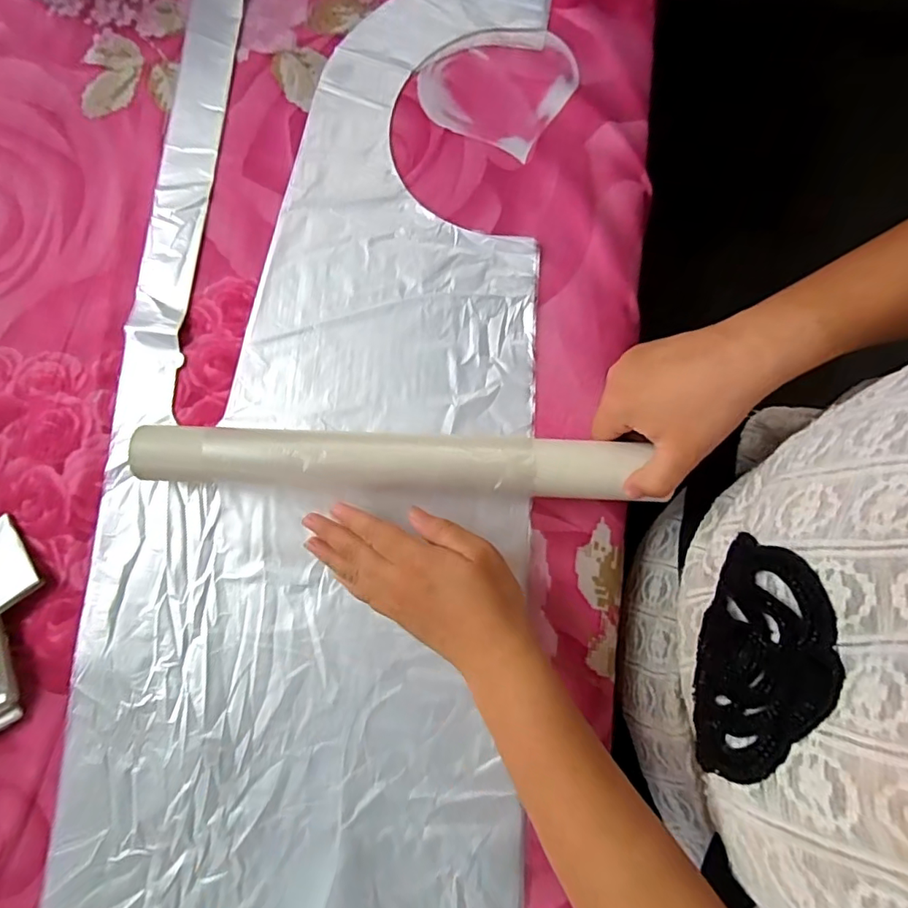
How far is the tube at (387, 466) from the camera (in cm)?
37.0
